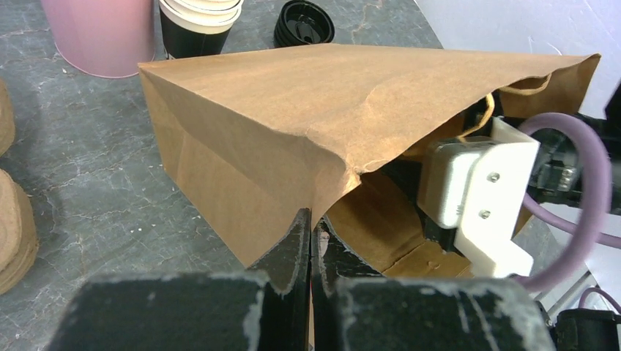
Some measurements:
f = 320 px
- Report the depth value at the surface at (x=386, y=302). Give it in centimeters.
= 3.2
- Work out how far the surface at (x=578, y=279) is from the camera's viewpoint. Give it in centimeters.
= 62.1
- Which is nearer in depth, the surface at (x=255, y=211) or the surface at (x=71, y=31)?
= surface at (x=255, y=211)
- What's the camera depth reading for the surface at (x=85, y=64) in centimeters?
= 36.0
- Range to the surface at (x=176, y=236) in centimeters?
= 34.4
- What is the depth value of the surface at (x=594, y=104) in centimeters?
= 57.5
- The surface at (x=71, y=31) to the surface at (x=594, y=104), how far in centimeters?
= 80.2
